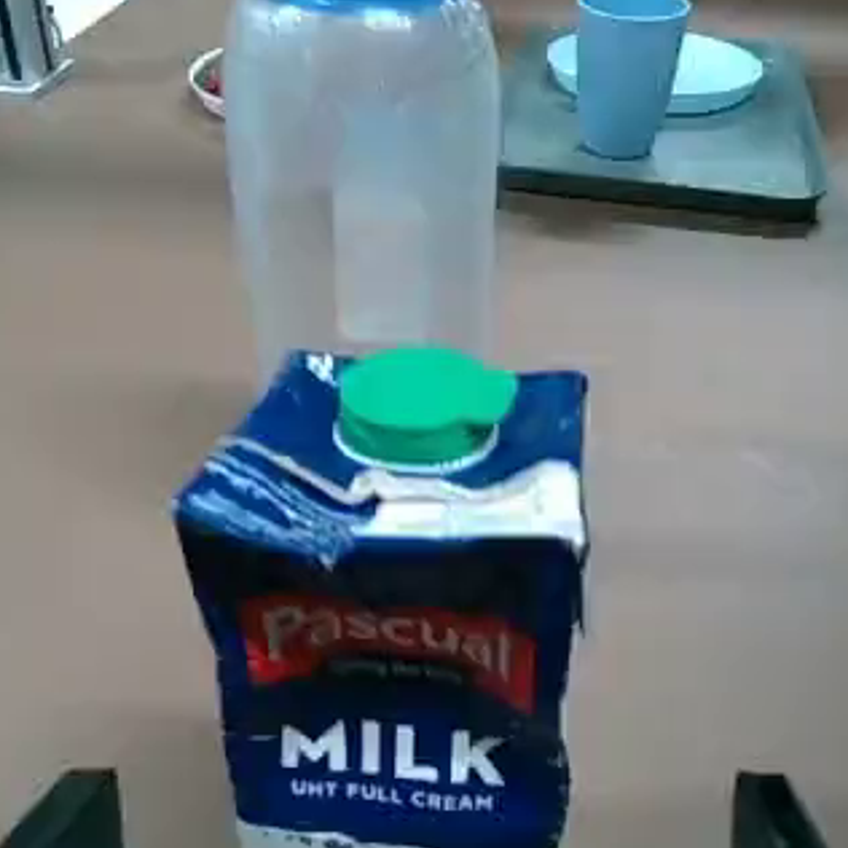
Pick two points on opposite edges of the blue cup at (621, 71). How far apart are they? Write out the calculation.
Real size ≈ 6.8 cm
Opposite edges: (578, 71), (674, 71)
Size in the image = 674 - 578 = 96 px
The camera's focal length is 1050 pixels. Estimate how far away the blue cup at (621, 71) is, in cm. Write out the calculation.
Depth = focal length · real size / size in the image = 1050 · 6.8 / 96 = 74.4 cm
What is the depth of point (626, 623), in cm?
42.0
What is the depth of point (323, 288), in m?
0.337
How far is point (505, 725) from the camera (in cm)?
20.0
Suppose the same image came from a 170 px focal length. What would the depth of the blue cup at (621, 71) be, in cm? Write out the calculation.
Depth = focal length · real size / size in the image = 170 · 6.8 / 96 = 12.0 cm
